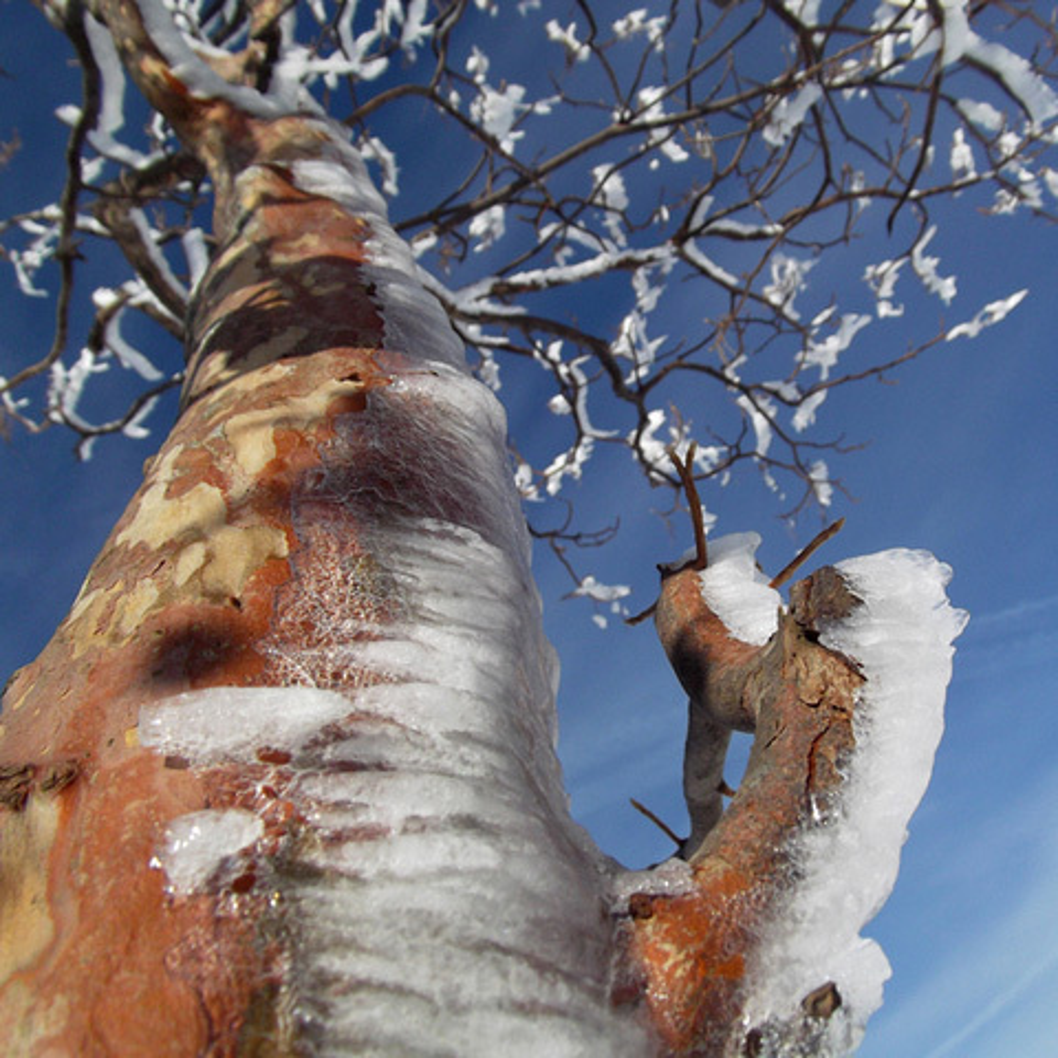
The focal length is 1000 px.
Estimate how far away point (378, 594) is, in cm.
37.8
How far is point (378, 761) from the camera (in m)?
0.33
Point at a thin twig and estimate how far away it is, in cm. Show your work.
Pixel: (693, 505)
Edges: (688, 446), (704, 567)
Apparent span = sqrt((704 - 688)^2 + (567 - 446)^2) = 122 px
Real span ≈ 7.0 cm
Distance from the camera = focal length * real span / apparent span = 1000 * 7.0 / 122 = 57.4 cm
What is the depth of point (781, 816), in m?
0.35
